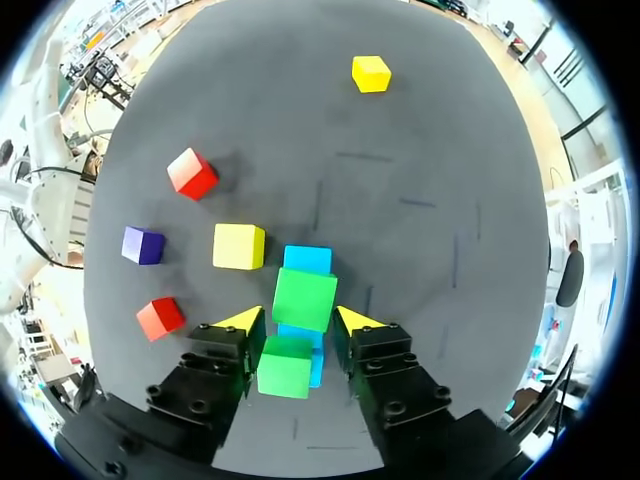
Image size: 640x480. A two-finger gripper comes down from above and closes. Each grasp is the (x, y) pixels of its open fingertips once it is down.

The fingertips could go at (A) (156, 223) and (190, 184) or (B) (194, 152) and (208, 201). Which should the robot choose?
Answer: B

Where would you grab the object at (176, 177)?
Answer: [[176, 196], [219, 158]]

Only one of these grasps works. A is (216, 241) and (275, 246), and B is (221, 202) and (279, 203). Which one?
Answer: A

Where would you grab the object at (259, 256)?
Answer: [[213, 270], [278, 220]]

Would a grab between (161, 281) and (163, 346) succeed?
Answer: Yes

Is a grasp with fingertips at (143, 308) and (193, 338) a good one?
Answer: Yes

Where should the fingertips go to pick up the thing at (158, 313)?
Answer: [[161, 352], [174, 275]]

